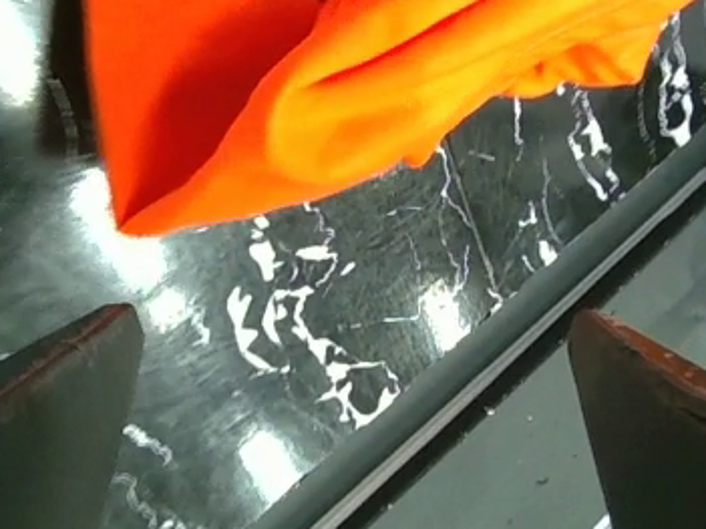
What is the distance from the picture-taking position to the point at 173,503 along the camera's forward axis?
0.892ft

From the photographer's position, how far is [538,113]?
324 mm

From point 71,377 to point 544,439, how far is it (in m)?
0.304

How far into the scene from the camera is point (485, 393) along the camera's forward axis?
352mm

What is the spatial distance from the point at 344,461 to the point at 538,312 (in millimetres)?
113

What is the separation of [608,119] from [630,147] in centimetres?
2.4

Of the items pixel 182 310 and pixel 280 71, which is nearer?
pixel 280 71

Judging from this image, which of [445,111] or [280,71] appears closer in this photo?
[280,71]

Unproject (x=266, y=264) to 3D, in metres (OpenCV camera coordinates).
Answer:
(-0.029, 0.000, 0.267)

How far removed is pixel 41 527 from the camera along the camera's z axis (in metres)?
0.108

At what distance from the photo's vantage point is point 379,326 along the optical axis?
304 mm

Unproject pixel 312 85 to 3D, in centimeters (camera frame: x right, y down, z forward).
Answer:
(-0.9, -4.0, 17.5)

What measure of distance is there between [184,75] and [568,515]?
0.314m

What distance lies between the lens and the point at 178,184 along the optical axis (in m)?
0.196

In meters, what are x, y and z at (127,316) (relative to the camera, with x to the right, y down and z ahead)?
(-0.042, 0.010, 0.147)

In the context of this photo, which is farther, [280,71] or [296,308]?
[296,308]

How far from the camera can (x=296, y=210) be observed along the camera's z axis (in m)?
0.268

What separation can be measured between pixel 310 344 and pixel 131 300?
0.071m

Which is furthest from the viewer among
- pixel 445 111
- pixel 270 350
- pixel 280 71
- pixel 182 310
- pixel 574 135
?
pixel 574 135

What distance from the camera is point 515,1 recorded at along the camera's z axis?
0.591 feet

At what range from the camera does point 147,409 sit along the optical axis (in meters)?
0.256

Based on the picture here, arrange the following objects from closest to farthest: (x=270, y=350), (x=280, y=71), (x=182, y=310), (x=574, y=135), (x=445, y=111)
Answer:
(x=280, y=71) → (x=445, y=111) → (x=182, y=310) → (x=270, y=350) → (x=574, y=135)

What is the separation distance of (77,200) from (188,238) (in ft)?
0.122
